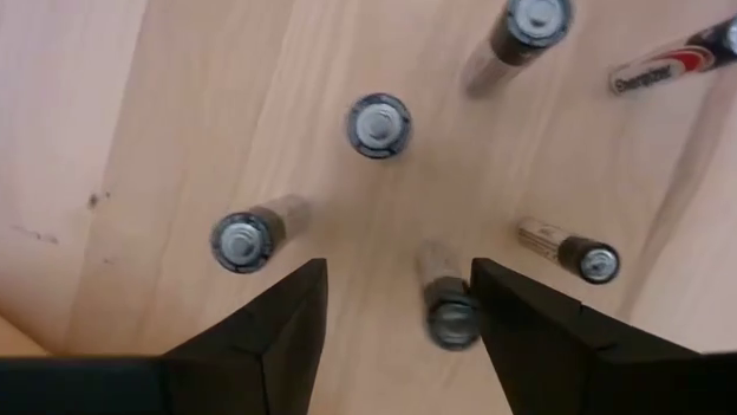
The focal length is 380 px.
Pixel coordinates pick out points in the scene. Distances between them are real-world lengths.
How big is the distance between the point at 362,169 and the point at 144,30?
0.093 m

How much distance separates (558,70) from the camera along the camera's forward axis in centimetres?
13.3

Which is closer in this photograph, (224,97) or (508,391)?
(508,391)

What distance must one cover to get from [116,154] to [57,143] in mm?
23

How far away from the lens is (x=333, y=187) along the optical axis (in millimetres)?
139

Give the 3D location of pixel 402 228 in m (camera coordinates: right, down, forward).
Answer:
(0.012, 0.008, 0.139)

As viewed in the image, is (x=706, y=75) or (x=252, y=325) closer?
(x=252, y=325)

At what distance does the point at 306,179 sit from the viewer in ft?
0.458

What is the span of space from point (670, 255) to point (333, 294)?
123mm

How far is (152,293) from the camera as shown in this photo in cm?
14.5

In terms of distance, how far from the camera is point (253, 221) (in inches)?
3.47

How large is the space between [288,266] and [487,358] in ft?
0.269

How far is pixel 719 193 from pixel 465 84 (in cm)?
9.9

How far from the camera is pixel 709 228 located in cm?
13.5

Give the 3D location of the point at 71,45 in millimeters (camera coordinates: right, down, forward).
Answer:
(-108, -59, 138)

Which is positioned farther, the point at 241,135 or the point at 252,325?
the point at 241,135

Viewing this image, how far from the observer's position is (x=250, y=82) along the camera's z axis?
13.7cm

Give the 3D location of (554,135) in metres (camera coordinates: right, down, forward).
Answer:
(0.066, -0.025, 0.135)

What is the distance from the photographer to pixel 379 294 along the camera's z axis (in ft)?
0.465

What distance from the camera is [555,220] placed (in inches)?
5.40

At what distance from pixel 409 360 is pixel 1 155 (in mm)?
170
